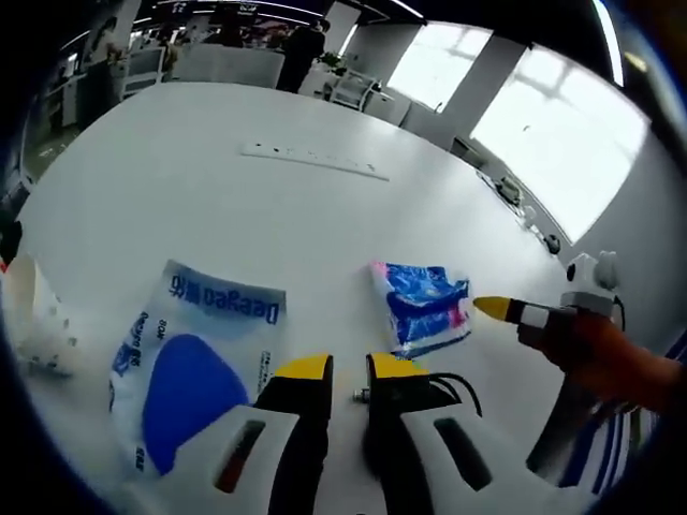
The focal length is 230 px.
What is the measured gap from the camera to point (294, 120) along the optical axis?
47.4cm

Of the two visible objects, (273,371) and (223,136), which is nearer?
(273,371)

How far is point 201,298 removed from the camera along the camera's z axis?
13.6 cm

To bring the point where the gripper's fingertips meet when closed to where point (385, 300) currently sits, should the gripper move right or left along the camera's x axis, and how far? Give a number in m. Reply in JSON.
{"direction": "right", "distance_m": 0.034}

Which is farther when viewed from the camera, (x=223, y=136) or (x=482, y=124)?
(x=482, y=124)

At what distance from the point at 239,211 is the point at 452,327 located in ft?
0.894

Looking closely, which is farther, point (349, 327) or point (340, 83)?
point (340, 83)

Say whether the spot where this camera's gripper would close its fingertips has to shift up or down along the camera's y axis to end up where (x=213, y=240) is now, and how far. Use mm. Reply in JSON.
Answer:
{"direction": "up", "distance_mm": 65}

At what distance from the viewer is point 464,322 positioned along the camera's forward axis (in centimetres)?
24.9

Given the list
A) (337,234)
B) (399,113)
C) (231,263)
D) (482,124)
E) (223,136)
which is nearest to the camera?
(231,263)

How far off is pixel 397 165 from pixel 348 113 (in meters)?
0.418

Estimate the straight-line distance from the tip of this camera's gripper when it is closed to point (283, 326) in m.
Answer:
0.053

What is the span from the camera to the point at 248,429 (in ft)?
0.163

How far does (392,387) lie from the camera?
66mm

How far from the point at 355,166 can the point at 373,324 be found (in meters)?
0.315

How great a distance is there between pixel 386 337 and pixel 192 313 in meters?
0.167

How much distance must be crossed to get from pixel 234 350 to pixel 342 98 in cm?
342.8

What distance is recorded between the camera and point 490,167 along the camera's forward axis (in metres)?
2.094

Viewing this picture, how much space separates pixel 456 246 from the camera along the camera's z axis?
38.2 centimetres

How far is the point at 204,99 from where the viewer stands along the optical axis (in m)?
0.408

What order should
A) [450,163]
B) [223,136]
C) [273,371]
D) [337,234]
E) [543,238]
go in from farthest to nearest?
[543,238]
[450,163]
[223,136]
[337,234]
[273,371]

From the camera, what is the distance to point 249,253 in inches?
7.77

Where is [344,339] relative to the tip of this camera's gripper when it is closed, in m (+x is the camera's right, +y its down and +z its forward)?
(-0.003, 0.020, 0.059)

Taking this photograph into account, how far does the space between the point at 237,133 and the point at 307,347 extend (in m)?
0.382

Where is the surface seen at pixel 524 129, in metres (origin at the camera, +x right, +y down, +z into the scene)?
(1.914, -1.395, 1.643)

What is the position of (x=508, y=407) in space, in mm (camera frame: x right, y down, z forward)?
(205, 196, 190)

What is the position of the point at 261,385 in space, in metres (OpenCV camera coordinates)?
(-0.059, 0.085, 0.124)
